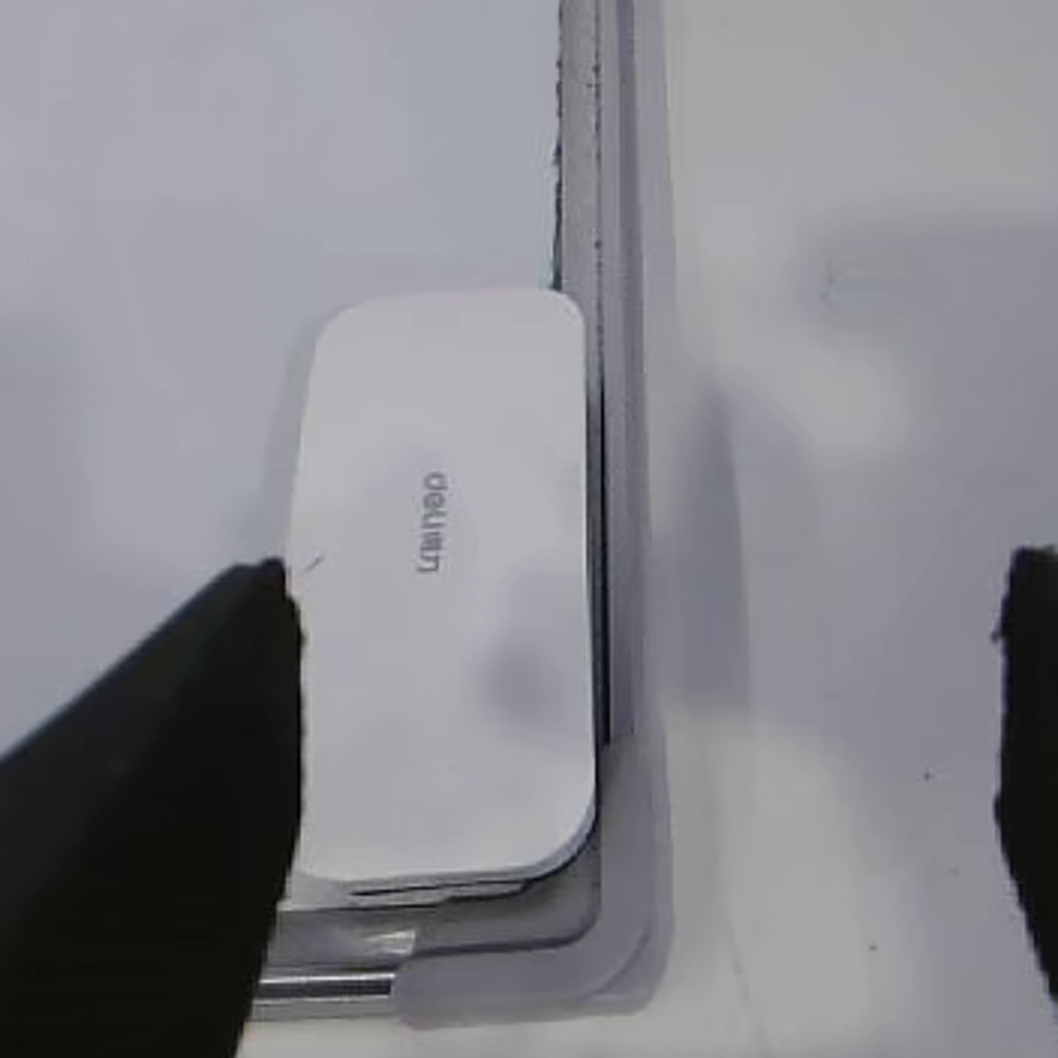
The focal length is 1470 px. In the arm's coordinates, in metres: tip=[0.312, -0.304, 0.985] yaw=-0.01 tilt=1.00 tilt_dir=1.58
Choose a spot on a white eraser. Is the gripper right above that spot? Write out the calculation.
White eraser: at (443, 569)
Going straight down, the gripper lands at: (650, 1020)
Gap right in the image ≈ -0.040 m
Gap up in the image ≈ 0.077 m
Image right, in the arm's axes = (cos(yaw), sin(yaw)) = (cos(-0.01), sin(-0.01)) = (1.000, -0.010)
Image up, in the arm's axes = (-sin(yaw), cos(yaw)) = (0.010, 1.000)
Move = gap right × image right + gap up × image up = -0.040 × (1.000, -0.010) + 0.077 × (0.010, 1.000) = (-0.039, 0.077) m
Goal = tip + move = (0.312, -0.304) + (-0.039, 0.077) = (0.273, -0.227) m
Length of the move = √((-0.039)² + 0.077²) = 0.086 m
Lined up (within 0.02 m)? 0.086 ≥ 0.02, so no
